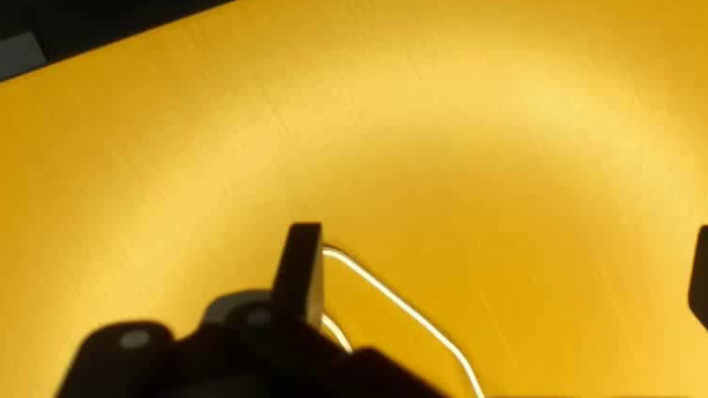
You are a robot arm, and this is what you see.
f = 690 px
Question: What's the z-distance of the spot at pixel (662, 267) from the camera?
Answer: 23.3 in

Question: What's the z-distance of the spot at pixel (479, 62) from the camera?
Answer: 19.7 in

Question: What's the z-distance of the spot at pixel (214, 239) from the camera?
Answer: 20.2 in

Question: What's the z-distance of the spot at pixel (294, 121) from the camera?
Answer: 19.4 in

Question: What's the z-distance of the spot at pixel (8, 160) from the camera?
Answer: 18.4 in

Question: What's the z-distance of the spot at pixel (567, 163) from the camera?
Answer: 21.3 in

